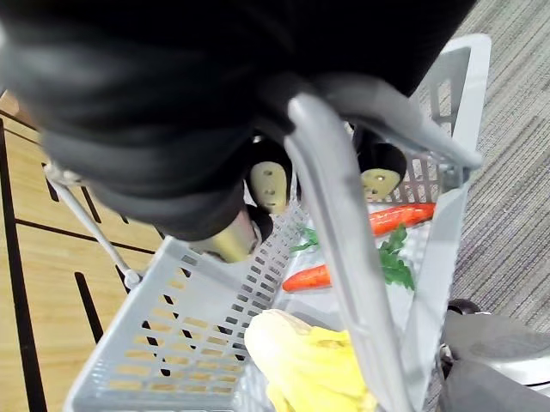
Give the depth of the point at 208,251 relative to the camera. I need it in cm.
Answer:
Close to 9.3cm.
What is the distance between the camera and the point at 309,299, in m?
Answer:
Around 0.348m.
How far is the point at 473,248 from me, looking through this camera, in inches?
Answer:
The point at 473,248 sits about 20.8in away.
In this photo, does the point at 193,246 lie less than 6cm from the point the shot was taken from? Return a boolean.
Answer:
false
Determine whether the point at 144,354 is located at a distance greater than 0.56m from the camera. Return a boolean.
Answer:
false
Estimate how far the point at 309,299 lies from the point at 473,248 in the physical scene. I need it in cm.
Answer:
Looks like 40.5cm.
